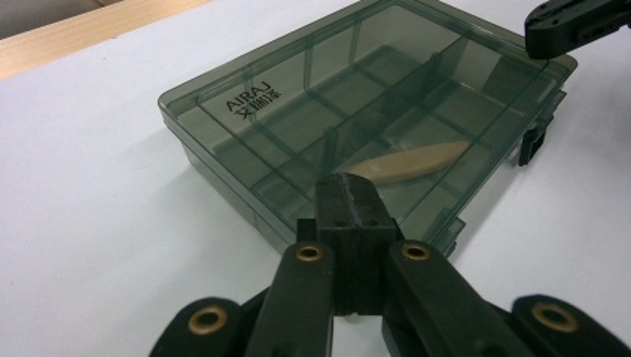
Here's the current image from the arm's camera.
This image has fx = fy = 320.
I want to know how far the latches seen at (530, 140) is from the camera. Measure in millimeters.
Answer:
around 184 millimeters
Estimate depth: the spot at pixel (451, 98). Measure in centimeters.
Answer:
around 23.3 centimeters
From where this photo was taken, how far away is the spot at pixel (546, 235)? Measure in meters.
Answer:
around 0.175 meters
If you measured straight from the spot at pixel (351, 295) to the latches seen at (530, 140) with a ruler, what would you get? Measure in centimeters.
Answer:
around 16.2 centimeters
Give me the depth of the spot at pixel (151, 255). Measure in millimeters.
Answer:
around 153 millimeters
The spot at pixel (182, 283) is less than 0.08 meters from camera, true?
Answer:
no
